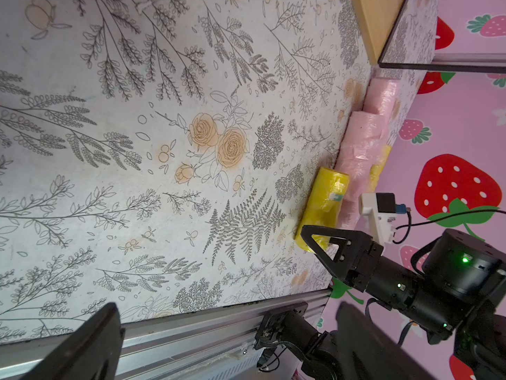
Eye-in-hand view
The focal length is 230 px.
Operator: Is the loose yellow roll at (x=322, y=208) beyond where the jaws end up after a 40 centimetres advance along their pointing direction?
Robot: No.
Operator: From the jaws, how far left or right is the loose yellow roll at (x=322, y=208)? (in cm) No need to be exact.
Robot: 14 right
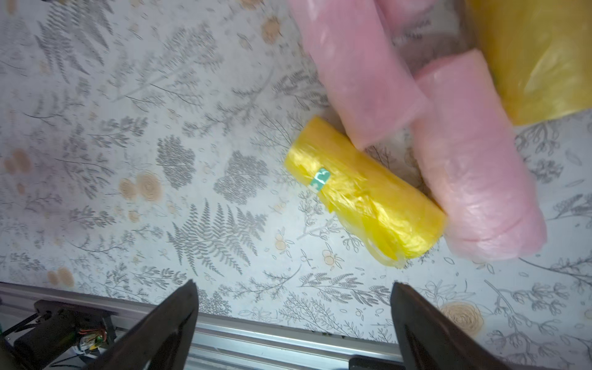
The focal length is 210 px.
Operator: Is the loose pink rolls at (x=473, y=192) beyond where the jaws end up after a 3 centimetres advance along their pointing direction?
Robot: Yes.
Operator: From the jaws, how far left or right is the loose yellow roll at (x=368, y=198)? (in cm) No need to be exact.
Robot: 6 right
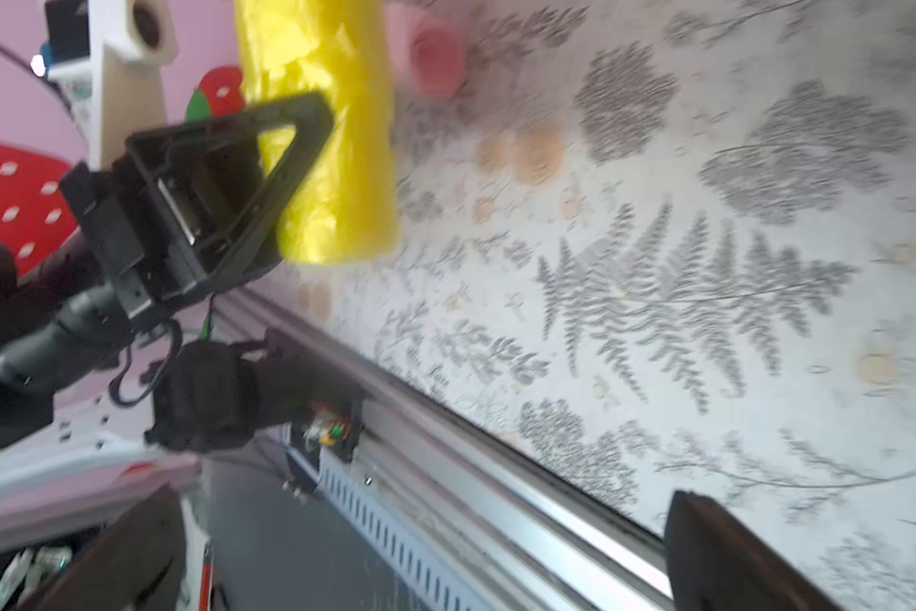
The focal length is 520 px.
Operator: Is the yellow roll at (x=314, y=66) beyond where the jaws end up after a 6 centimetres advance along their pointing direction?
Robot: Yes.
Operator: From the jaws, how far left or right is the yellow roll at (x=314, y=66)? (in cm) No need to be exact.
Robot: 4 left
